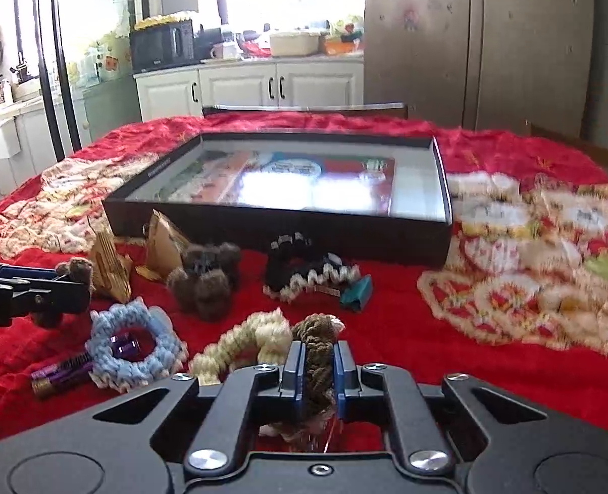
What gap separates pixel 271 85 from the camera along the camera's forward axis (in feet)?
5.889

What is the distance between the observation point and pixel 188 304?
0.815 ft

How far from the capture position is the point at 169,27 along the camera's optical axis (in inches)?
68.36

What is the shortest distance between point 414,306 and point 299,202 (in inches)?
6.81

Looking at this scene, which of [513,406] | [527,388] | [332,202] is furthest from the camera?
[332,202]

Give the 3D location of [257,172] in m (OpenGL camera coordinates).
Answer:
(-0.056, 0.089, -0.443)

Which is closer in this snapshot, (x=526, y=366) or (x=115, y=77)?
(x=526, y=366)

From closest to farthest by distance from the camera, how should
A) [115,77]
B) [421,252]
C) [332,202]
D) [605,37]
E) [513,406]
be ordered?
[513,406], [421,252], [332,202], [605,37], [115,77]

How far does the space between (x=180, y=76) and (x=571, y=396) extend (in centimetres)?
217.3

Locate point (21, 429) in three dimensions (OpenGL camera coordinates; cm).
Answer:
(-17.5, -10.9, -16.2)

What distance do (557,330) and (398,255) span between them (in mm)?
133

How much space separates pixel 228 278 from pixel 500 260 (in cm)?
21.6

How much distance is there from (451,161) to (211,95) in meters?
1.745

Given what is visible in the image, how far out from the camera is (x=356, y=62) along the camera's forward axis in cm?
162.7

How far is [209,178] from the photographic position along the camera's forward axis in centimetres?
43.9

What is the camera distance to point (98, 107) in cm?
192.9

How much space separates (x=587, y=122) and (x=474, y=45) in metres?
0.594

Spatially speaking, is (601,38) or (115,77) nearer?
(601,38)

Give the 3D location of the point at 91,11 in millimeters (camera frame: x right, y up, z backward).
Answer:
(-1268, 1389, -1629)

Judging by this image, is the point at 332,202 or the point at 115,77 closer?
the point at 332,202

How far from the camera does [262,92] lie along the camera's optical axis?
1.825m

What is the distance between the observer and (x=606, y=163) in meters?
0.594

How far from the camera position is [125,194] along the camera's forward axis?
368 millimetres
